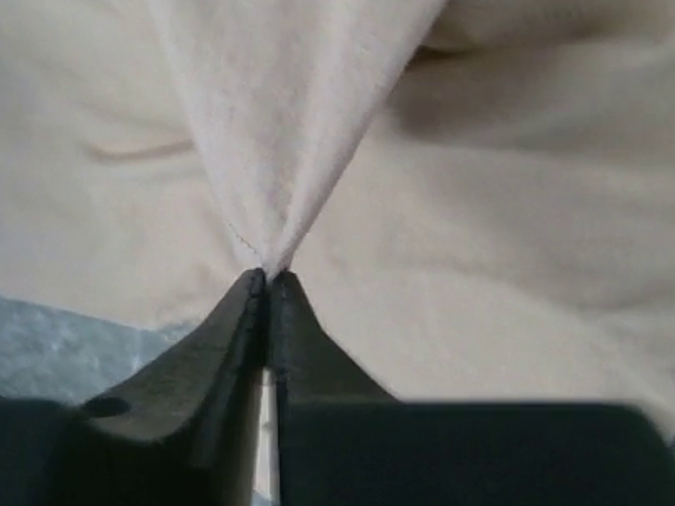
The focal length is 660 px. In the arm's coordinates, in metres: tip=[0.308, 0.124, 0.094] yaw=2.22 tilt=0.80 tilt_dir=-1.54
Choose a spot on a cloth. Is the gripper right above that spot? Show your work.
Cloth: pixel (118, 72)
Where the gripper would land: (450, 173)
Offset right in the picture ~ -0.161 m
Offset up in the picture ~ 0.008 m
Picture right, in the arm's axes = (cos(yaw), sin(yaw)) = (cos(2.22), sin(2.22)) = (-0.605, 0.797)
Picture up, in the arm's axes = (-sin(yaw), cos(yaw)) = (-0.797, -0.605)
Move = offset right * picture right + offset up * picture up = -0.161 * (-0.605, 0.797) + 0.008 * (-0.797, -0.605) = (0.091, -0.133) m
Target = tip + move = (0.308, 0.124) + (0.091, -0.133) = (0.399, -0.009) m
Distance to move = sqrt(0.091**2 + (-0.133)**2) = 0.161 m
Lined up (within 0.02 m)? 0.161 >= 0.02, so no
